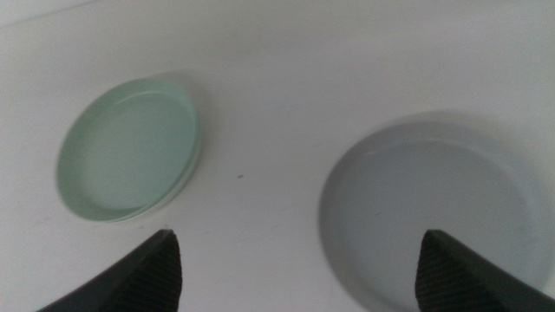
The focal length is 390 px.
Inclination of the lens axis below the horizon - 58°
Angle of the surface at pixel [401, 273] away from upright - 89°
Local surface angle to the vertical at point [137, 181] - 88°
